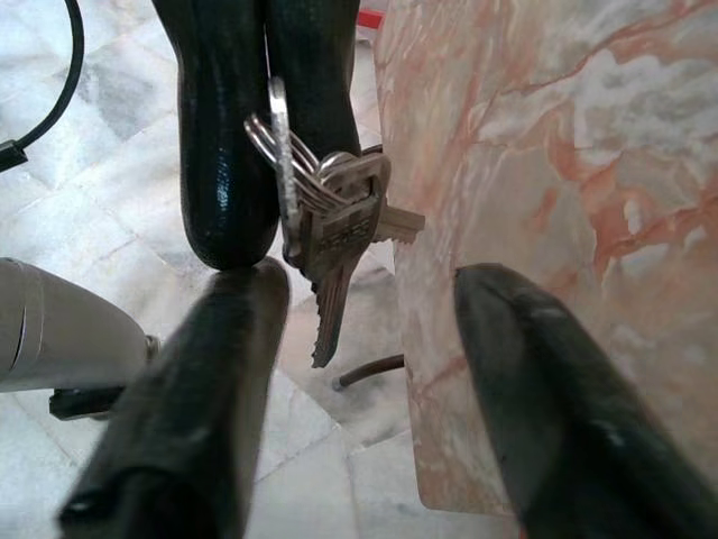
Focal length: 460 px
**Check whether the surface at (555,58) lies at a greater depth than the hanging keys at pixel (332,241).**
Yes.

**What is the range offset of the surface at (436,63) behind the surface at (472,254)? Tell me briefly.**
About 5.5 in further away.

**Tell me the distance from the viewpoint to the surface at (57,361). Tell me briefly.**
Roughly 12.4 in from the viewpoint.

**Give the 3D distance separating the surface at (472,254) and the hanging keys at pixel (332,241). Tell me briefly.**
About 16.5 in, straight-line.

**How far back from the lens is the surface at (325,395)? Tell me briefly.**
Around 32.2 in.

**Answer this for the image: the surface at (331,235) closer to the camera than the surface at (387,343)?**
Yes.

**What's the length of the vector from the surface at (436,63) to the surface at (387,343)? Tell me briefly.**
Close to 20.0 in.

